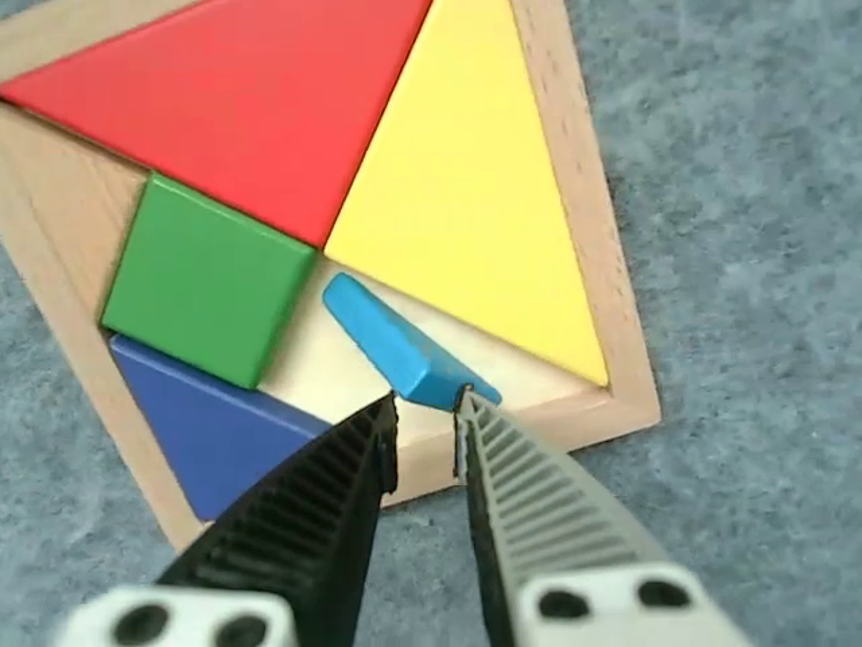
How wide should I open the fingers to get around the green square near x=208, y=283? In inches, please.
approx. 1.4in
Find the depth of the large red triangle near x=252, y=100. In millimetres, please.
approx. 116mm
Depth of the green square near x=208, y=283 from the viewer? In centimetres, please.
approx. 12.7cm
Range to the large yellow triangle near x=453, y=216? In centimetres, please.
approx. 12.2cm
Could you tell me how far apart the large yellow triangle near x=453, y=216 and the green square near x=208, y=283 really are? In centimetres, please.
approx. 5.3cm
